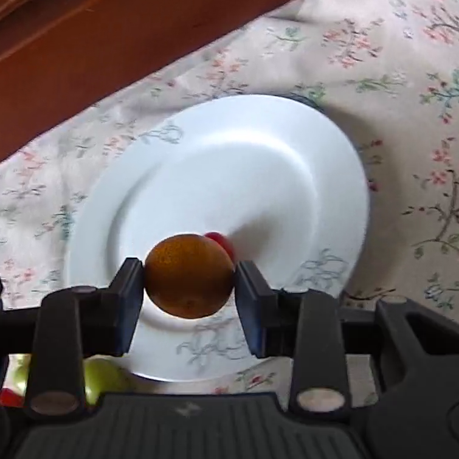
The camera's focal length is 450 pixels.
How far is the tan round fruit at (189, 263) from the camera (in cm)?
15.0
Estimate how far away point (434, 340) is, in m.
0.071
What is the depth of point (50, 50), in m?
0.374
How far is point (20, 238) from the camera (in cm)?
37.0
